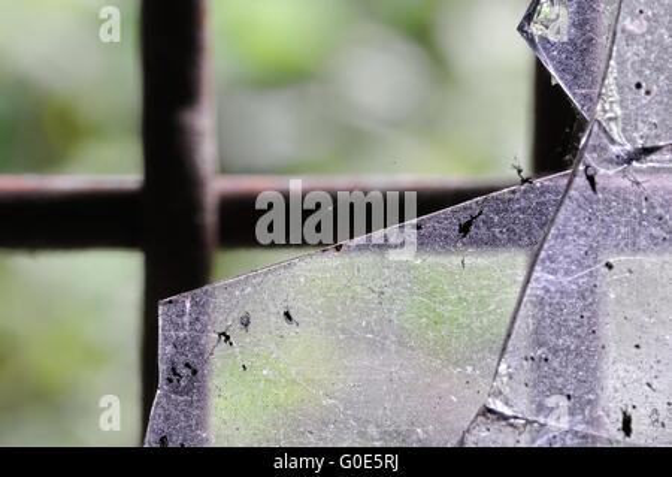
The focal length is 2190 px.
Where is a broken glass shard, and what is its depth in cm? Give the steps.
Position in the image: (353, 337)
Edge pixels: (150, 423), (559, 199)
Span in pixels = sqrt((559 - 150)^2 + (423 - 199)^2) = 466 px
True span ≈ 12.0 cm
Distance from the camera = focal length * true span / span in pixels = 2190 * 12.0 / 466 = 56.4 cm
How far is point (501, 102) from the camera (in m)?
0.570
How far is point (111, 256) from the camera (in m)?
0.566
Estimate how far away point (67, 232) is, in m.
0.569
